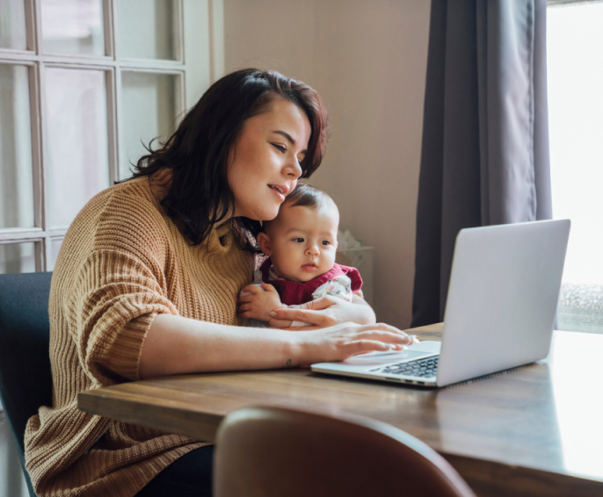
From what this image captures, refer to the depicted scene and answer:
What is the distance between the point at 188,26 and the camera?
2.55 m

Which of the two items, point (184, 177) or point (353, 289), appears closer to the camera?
point (184, 177)

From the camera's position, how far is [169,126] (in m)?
2.57

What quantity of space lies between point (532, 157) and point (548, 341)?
1255mm

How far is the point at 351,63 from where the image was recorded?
2.94 m

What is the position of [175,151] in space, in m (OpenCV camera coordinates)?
(-0.31, -0.24, 1.53)

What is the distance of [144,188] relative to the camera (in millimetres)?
1340

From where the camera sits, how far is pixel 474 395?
3.00 ft

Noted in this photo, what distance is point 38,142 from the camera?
2141 mm

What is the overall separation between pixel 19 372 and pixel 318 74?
2170 millimetres

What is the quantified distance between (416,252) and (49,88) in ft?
4.88

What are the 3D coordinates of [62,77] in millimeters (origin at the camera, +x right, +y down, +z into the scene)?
(-833, -597, 2207)

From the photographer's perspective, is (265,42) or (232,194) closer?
(232,194)

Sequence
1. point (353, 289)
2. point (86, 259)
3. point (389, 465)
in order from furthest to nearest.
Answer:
1. point (353, 289)
2. point (86, 259)
3. point (389, 465)

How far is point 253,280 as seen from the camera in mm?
1602

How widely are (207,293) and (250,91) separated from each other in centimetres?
50

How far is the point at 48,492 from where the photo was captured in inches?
45.0

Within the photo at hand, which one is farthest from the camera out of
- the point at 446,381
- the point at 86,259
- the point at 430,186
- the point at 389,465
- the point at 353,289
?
the point at 430,186

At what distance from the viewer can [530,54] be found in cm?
222

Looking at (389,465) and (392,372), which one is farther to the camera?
(392,372)

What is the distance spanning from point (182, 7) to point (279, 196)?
1.35m

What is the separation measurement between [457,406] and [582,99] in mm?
1808

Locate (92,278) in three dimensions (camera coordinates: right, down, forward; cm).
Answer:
(-36, 5, 111)
